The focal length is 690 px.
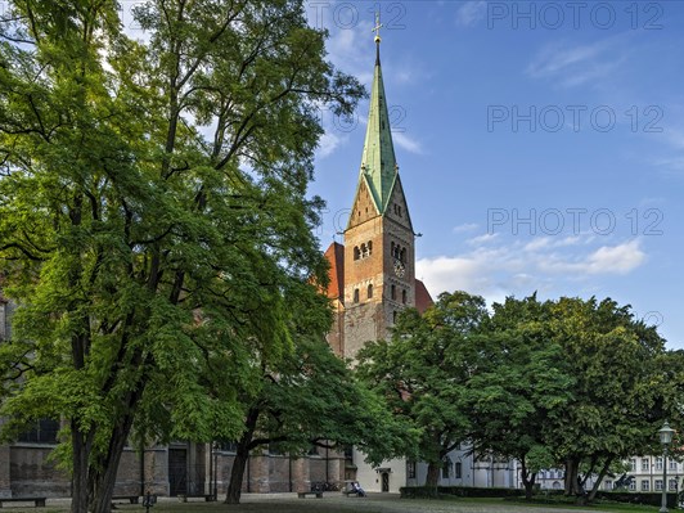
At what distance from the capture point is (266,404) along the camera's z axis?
26424 mm

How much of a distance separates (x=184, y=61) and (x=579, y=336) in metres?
28.6

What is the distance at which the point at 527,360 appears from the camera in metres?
40.0

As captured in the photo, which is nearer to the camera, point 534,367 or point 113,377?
point 113,377

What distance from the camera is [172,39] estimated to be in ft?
62.1

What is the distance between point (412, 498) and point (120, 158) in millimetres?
33464

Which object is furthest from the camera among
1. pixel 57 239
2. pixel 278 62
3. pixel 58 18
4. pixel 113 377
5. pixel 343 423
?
pixel 343 423

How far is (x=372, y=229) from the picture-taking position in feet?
233

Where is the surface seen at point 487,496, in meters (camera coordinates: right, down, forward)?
(11.53, 18.99, 54.18)

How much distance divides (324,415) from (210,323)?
30.3ft

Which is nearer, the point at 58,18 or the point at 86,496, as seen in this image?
the point at 58,18

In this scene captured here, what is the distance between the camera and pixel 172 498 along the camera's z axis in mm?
38891

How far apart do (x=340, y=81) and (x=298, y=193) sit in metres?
3.65

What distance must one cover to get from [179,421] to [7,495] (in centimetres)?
1699

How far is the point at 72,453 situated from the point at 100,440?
114 centimetres

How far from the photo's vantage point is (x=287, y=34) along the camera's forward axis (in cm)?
2044

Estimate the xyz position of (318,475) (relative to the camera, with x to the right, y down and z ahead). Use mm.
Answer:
(-1894, 17442, 55019)

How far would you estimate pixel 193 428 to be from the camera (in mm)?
15674

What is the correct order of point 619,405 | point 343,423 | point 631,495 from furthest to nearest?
point 631,495 → point 619,405 → point 343,423

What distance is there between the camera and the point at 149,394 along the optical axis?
17070 mm

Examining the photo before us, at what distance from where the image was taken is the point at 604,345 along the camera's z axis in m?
37.6

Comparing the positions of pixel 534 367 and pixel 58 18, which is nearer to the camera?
pixel 58 18

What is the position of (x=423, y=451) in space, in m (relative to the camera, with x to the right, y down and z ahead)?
(4.52, 10.83, 38.07)
